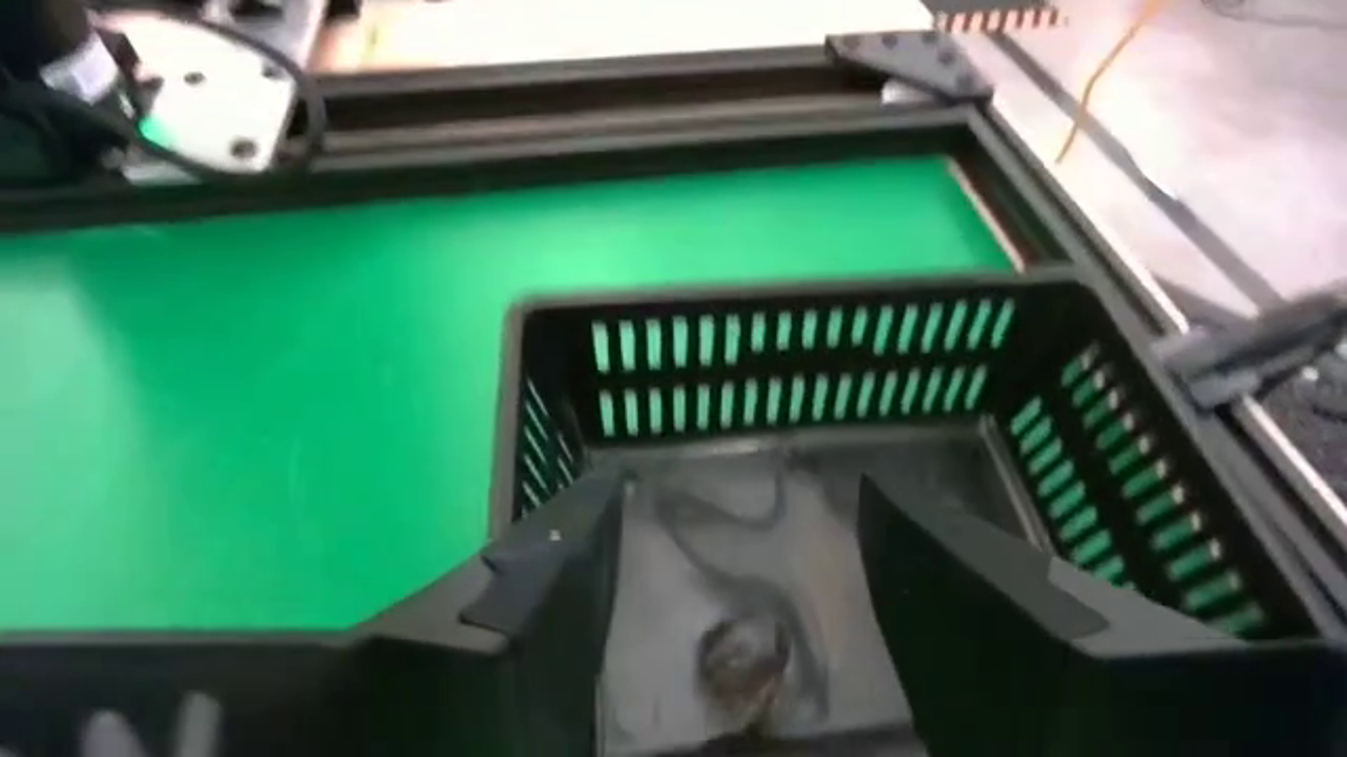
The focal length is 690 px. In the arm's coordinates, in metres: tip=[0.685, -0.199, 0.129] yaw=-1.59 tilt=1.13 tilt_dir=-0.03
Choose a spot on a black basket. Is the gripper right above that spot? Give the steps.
Black basket: at (845, 364)
Going straight down, the gripper lands at: (715, 701)
Offset right in the image ≈ 0.039 m
Offset up in the image ≈ 0.084 m
Image right, in the arm's axes = (cos(yaw), sin(yaw)) = (cos(-1.59), sin(-1.59)) = (-0.019, -1.000)
Image up, in the arm's axes = (-sin(yaw), cos(yaw)) = (1.000, -0.019)
Move = offset right × image right + offset up × image up = 0.039 × (-0.019, -1.000) + 0.084 × (1.000, -0.019) = (0.083, -0.041) m
Target = tip + move = (0.685, -0.199) + (0.083, -0.041) = (0.768, -0.240) m
Distance to move = √(0.083² + (-0.041)²) = 0.093 m
Lined up (within 0.02 m)? 0.093 ≥ 0.02, so no
